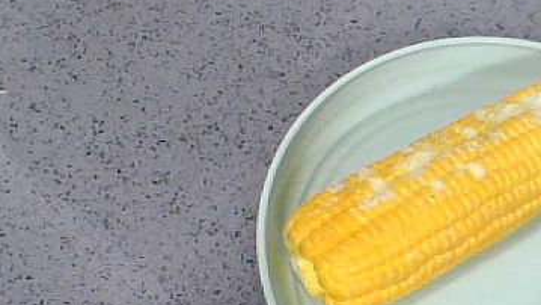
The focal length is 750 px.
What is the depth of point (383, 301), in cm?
26.8
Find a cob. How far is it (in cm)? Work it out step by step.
Position in the image: (482, 175)
Edges: (462, 118), (522, 225)
Size in the image = √((522 - 462)² + (225 - 118)²) = 123 px
True size ≈ 4.6 cm
Distance = focal length × true size / size in the image = 750 × 4.6 / 123 = 28.0 cm
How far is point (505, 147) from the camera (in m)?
0.28
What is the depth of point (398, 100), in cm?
32.2
